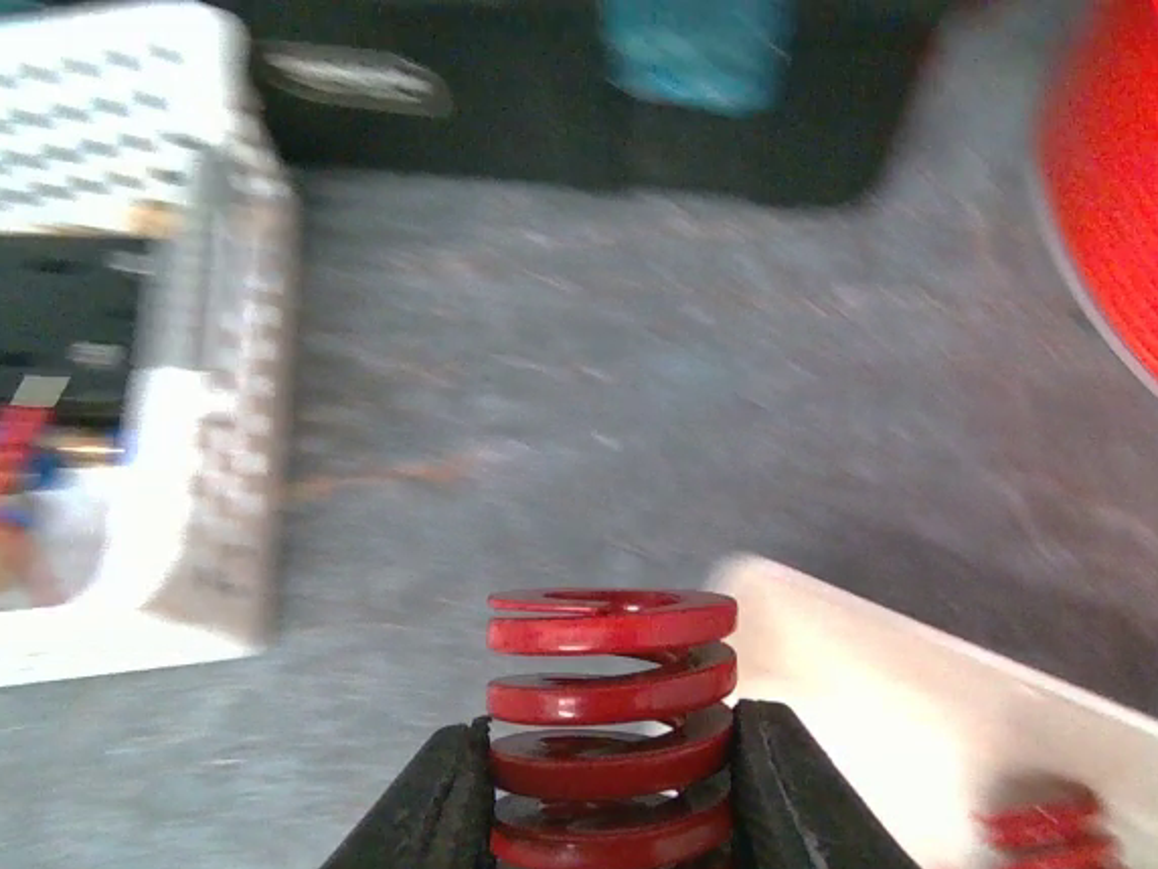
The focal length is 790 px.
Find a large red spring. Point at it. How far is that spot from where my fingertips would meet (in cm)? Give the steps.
Where the fingertips would meet: pixel (593, 754), depth: about 9.6 cm
Large red spring: pixel (612, 831), depth: about 8.1 cm
Ahead = object depth - fingertip depth = 8.1 - 9.6 = -1.5 cm
Right of the fingertips: about 0.2 cm
Down from the fingertips: about 0.3 cm
Total distance = sqrt(ahead^2 + right^2 + down^2) = sqrt((-1.5)^2 + 0.2^2 + 0.3^2) = 1.5 cm
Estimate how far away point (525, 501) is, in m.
0.264
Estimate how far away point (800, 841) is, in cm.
6.4
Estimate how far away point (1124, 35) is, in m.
0.238
